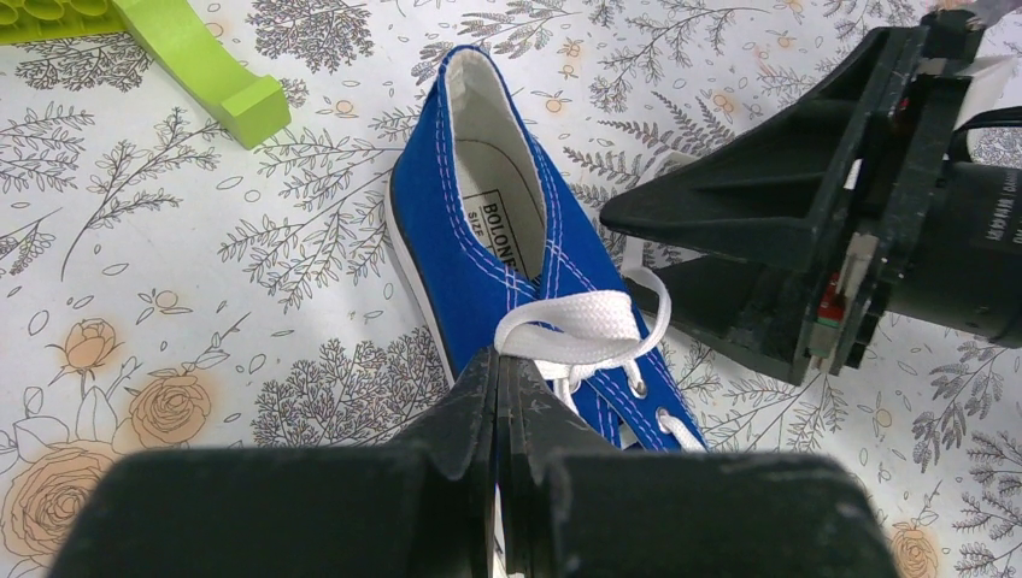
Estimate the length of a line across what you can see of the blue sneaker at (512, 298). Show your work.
Real size ≈ 7.3 cm
Edges: (442, 352), (596, 235)
Size in the image = √((596 − 442)² + (352 − 235)²) = 193 px
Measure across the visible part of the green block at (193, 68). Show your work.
Real size ≈ 2.6 cm
Edges: (179, 83), (219, 43)
Size in the image = √((219 − 179)² + (83 − 43)²) = 57 px
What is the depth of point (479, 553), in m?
0.061
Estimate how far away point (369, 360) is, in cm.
21.6
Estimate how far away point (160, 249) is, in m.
0.210
